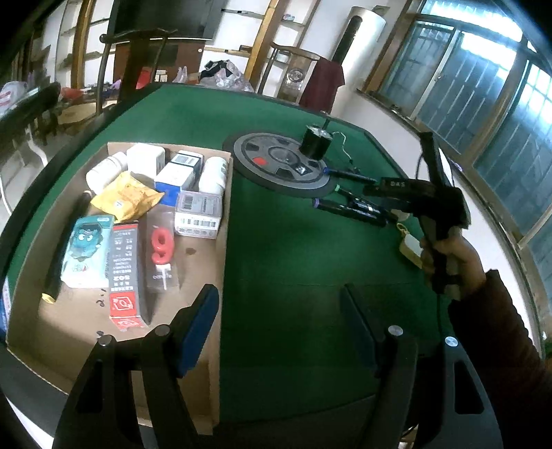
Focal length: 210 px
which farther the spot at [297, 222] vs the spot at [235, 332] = spot at [297, 222]
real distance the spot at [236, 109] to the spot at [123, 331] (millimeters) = 540
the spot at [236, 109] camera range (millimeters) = 481
